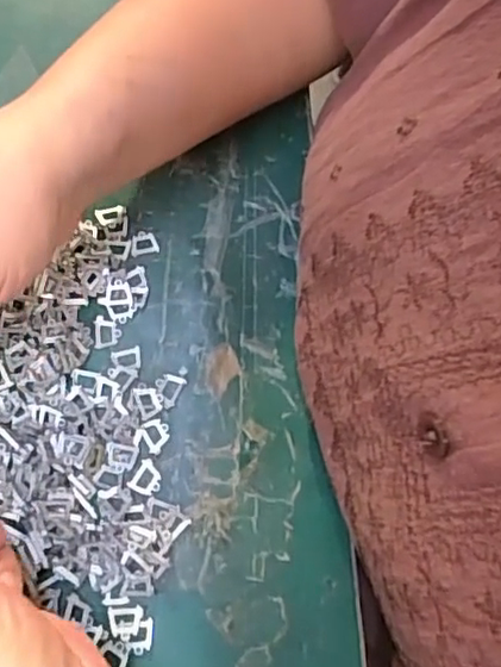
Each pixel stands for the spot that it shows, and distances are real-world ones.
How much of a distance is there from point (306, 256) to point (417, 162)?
6.6 centimetres

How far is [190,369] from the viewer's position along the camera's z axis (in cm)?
28.7

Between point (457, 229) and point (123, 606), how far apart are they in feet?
0.59

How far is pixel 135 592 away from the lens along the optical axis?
260 millimetres

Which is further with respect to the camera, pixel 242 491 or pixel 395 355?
pixel 242 491

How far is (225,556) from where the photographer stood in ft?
0.89

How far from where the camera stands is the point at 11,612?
0.18 m

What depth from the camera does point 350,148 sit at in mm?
238

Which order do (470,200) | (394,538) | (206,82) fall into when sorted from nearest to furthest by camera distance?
(470,200)
(394,538)
(206,82)

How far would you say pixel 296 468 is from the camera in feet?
0.93

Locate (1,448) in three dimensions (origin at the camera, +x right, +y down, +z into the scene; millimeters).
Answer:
(-97, 44, 257)

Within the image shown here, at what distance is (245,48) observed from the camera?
0.26 meters

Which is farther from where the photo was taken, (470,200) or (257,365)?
(257,365)

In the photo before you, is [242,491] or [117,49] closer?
[117,49]

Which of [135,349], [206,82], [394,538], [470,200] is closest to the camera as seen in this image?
[470,200]

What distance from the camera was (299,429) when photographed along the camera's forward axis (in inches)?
11.31

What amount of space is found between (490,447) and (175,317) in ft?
0.47

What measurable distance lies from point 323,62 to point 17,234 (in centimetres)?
16.7

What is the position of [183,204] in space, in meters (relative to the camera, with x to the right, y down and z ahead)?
(-0.031, -0.060, 0.308)

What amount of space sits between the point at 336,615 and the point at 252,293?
0.13 m

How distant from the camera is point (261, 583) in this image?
0.27m

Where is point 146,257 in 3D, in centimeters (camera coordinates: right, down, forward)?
(-4.7, -3.4, 29.7)

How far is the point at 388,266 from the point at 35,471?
150 mm
